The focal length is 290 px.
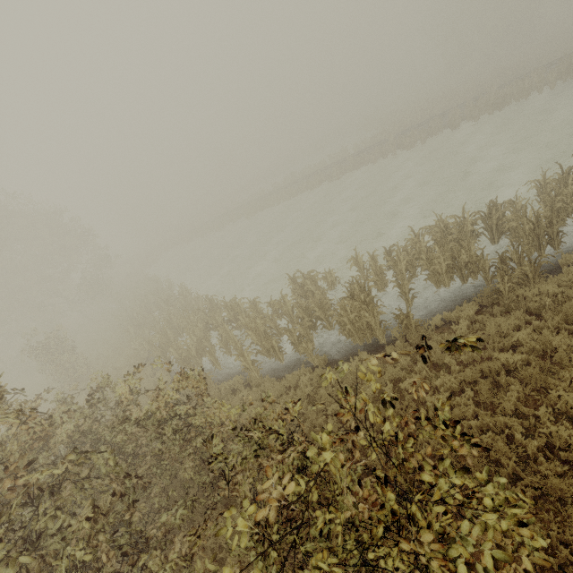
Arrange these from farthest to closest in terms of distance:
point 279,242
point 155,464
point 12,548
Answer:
point 279,242 → point 155,464 → point 12,548

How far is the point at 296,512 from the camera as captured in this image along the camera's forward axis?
393 centimetres

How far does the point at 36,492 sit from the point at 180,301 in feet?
53.2

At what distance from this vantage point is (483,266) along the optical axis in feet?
30.5

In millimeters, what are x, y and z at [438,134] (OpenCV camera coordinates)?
(14831, -14831, 28000)

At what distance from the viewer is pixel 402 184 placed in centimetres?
2297

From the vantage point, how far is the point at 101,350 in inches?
808

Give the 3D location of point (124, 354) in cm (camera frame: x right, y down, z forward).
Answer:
(-1013, 424, 1795)

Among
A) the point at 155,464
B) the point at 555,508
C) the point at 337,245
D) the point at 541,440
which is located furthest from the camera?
the point at 337,245

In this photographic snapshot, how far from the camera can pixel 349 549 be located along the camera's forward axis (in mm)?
2707

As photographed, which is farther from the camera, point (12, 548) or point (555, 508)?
point (555, 508)

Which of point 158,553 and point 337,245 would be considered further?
point 337,245

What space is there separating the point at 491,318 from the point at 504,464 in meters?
3.86

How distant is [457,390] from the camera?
7184 mm

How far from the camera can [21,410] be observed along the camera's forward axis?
388cm

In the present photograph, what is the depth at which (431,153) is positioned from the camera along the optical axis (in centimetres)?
2569

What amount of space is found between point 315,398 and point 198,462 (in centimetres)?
341

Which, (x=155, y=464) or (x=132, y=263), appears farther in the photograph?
(x=132, y=263)

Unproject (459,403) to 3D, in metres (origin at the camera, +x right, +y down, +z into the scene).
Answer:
(4.09, 2.76, 6.77)

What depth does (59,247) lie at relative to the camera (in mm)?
28219
